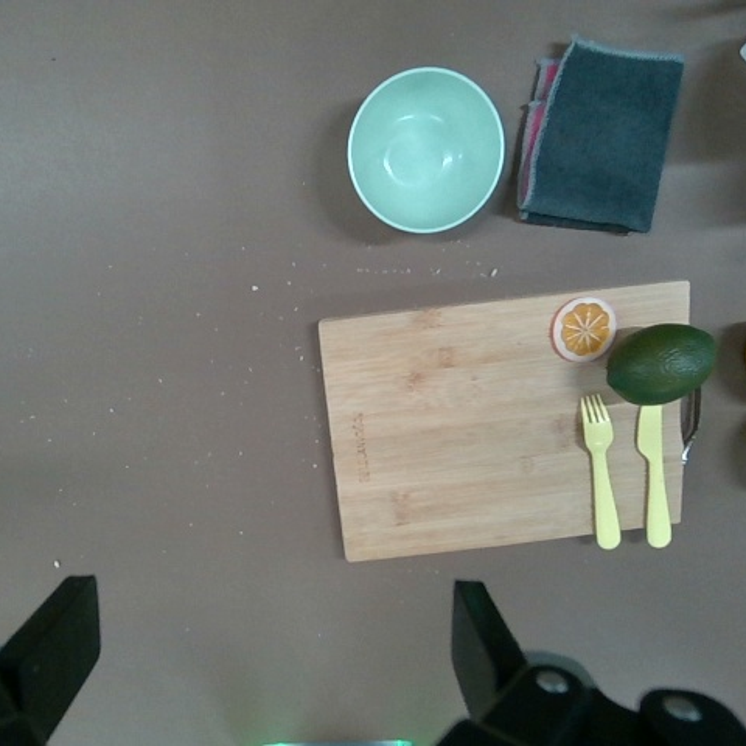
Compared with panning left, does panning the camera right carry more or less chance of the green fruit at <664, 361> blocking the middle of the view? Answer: More
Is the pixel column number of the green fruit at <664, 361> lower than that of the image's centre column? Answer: No
